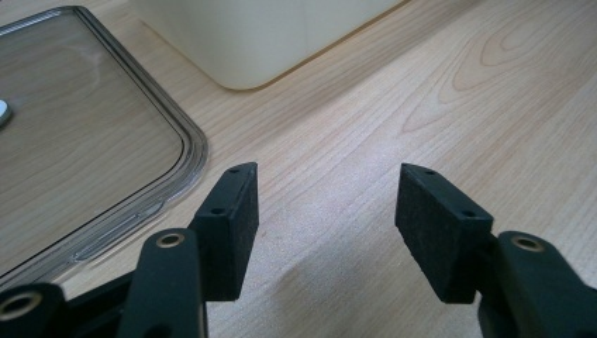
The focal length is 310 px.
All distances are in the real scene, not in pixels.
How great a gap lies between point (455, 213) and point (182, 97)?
180mm

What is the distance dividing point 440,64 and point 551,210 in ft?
0.348

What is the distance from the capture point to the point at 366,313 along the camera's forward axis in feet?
0.360

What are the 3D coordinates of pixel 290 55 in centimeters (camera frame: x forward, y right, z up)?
(19.0, -0.5, 7.1)

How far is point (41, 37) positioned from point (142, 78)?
0.150 metres

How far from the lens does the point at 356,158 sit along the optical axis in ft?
0.500

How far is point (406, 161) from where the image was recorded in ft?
0.484

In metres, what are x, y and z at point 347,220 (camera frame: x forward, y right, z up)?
(0.133, 0.021, -0.022)

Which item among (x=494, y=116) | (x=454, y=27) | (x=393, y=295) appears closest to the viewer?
(x=393, y=295)

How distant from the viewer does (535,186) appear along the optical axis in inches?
5.16

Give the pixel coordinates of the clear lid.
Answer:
[78, 133]

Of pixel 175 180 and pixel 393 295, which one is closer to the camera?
pixel 393 295

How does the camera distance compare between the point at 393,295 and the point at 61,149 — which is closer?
the point at 393,295

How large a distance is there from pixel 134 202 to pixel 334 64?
14.4 cm

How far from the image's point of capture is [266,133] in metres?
0.170

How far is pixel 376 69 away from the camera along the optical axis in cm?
19.3

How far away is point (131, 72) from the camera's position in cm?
21.7

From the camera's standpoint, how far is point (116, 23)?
27.8 centimetres
